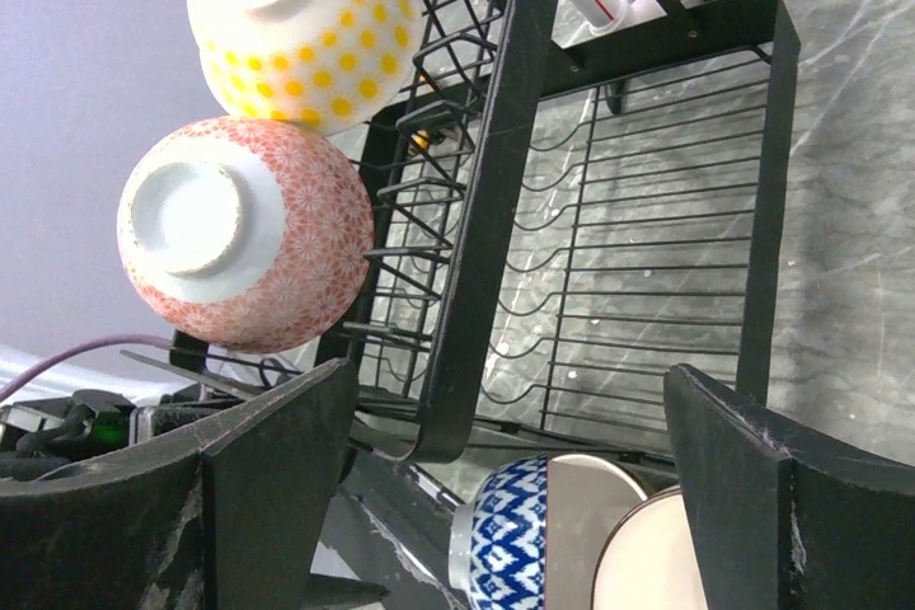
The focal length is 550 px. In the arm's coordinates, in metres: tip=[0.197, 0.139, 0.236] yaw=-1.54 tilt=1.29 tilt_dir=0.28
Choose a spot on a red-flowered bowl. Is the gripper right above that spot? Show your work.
Red-flowered bowl: at (243, 209)
Going straight down, the gripper lands at: (784, 434)
Offset right in the picture ≈ -0.117 m
Offset up in the picture ≈ 0.077 m
Picture right, in the arm's axes = (cos(yaw), sin(yaw)) = (cos(-1.54), sin(-1.54)) = (0.031, -1.000)
Picture up, in the arm's axes = (-sin(yaw), cos(yaw)) = (1.000, 0.031)
Move = offset right · picture right + offset up · picture up = -0.117 · (0.031, -1.000) + 0.077 · (1.000, 0.031) = (0.073, 0.119) m
Goal = tip + move = (0.197, 0.139) + (0.073, 0.119) = (0.270, 0.258) m
Length of the move = √(0.073² + 0.119²) = 0.140 m
Lined up (within 0.02 m)? 0.140 ≥ 0.02, so no
